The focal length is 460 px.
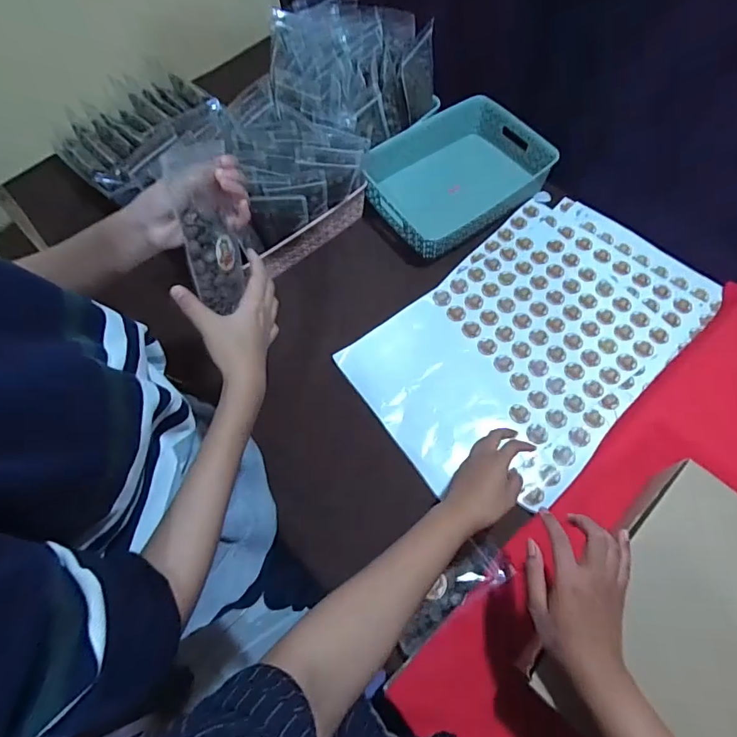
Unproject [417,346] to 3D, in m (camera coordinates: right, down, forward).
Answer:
(0.082, -0.035, 0.748)

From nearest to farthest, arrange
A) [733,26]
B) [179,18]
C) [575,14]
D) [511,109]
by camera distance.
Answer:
[733,26] < [575,14] < [511,109] < [179,18]

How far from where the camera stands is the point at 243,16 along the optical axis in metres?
1.176

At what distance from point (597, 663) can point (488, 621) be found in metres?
0.177

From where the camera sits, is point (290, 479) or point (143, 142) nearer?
point (290, 479)

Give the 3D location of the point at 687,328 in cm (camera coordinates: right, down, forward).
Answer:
(52.5, -6.5, 71.8)

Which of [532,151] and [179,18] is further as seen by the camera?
[179,18]

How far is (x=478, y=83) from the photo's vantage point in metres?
0.831

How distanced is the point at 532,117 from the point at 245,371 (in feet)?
2.314

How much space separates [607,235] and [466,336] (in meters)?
0.346

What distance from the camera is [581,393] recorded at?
68.9 centimetres

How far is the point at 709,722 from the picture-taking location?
1.312ft

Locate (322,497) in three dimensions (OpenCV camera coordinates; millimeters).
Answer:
(-65, 188, 668)

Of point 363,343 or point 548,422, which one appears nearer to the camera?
point 548,422

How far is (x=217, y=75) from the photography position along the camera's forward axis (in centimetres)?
121.3

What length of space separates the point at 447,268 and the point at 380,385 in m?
0.253

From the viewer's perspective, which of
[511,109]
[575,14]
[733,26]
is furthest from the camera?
[511,109]

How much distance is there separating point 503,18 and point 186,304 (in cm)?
69.7

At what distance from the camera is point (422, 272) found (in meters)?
0.799

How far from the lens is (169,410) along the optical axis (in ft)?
1.449

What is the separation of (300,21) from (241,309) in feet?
2.421

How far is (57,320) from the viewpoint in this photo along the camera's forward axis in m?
0.381

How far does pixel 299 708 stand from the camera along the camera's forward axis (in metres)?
0.306
